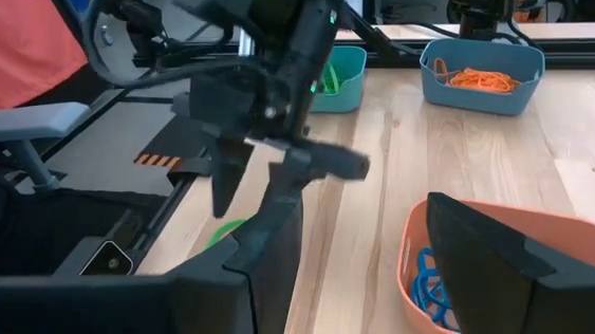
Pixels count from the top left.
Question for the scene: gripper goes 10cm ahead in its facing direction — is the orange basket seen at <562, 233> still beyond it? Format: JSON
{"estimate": true}
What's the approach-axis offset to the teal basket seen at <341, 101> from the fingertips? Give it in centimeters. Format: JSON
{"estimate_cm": 37.4}
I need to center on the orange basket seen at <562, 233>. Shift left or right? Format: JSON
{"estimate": "right"}
